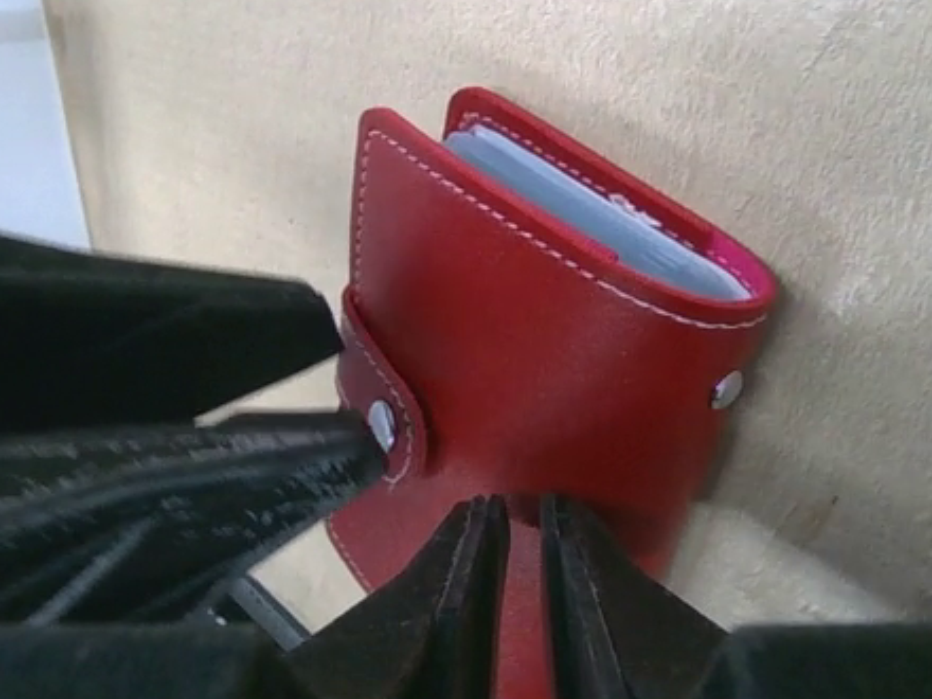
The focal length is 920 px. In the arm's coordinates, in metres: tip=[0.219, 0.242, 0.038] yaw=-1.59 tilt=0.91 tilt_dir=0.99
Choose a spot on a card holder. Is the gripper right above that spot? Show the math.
Card holder: at (558, 308)
Going straight down, the gripper lands at: (646, 481)
Error right in the picture ≈ 0.003 m
Error up in the picture ≈ 0.039 m
Picture right, in the arm's axes = (cos(yaw), sin(yaw)) = (cos(-1.59), sin(-1.59)) = (-0.019, -1.000)
Picture up, in the arm's axes = (-sin(yaw), cos(yaw)) = (1.000, -0.019)
Move = error right * picture right + error up * picture up = 0.003 * (-0.019, -1.000) + 0.039 * (1.000, -0.019) = (0.039, -0.004) m
Target = tip + move = (0.219, 0.242) + (0.039, -0.004) = (0.258, 0.238) m
Distance to move = sqrt(0.039^2 + (-0.004)^2) = 0.039 m
Lined up (within 0.02 m)? 0.039 >= 0.02, so no
